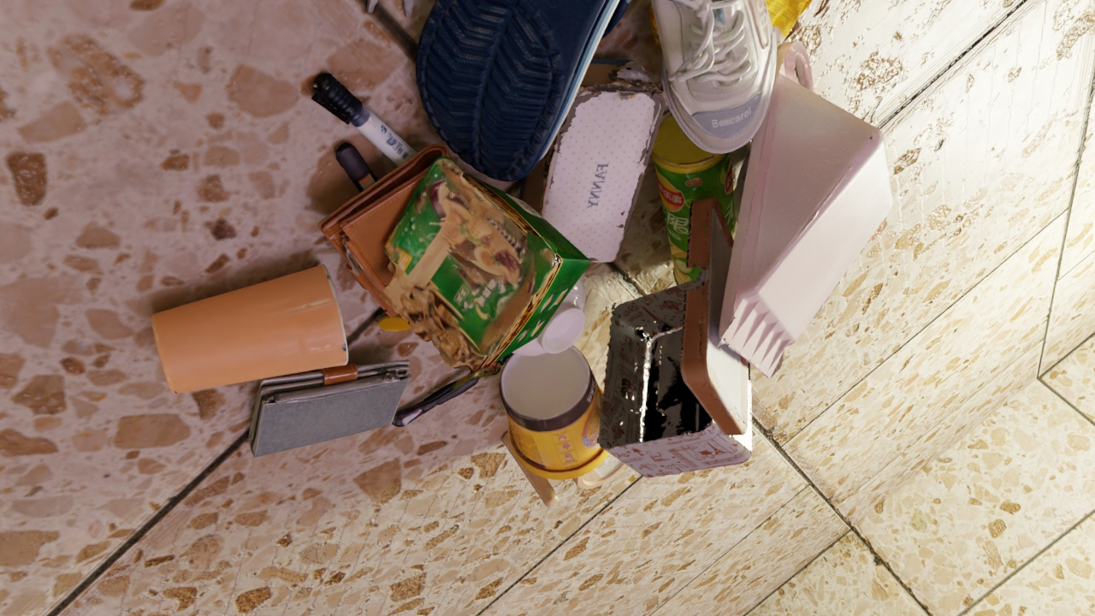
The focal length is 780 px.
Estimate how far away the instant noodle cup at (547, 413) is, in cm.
81.5
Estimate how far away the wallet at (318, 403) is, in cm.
69.4
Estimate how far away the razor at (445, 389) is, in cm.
78.6
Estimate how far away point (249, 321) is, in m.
0.534
